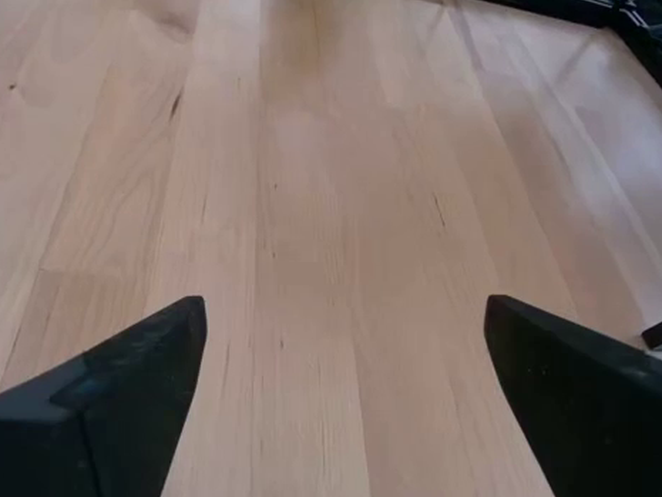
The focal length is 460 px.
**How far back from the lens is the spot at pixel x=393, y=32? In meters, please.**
about 0.409m

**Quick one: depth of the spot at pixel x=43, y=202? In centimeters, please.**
about 20.5cm

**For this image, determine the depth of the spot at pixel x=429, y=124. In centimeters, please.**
about 34.0cm

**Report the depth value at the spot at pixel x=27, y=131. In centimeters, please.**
about 22.6cm

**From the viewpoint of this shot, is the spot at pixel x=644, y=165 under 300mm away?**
nope

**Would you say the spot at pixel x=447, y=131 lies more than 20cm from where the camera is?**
yep

